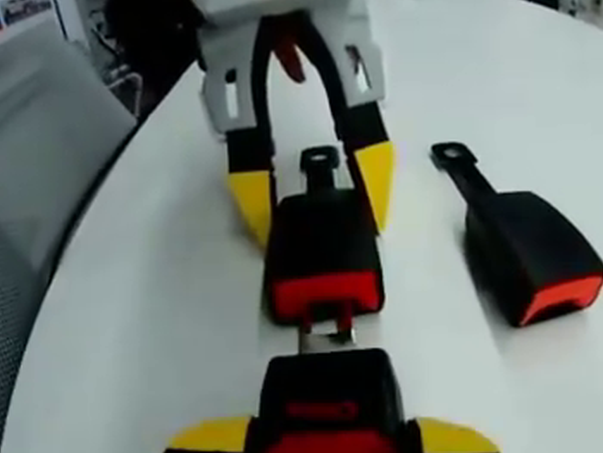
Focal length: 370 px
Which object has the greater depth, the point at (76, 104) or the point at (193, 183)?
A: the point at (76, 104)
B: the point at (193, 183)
A
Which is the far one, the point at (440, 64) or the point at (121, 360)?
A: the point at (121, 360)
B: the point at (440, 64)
B
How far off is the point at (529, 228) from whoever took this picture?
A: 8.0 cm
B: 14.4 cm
B
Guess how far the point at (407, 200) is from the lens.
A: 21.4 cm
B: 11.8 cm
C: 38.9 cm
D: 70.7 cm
A
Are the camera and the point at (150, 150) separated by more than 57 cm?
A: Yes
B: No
B
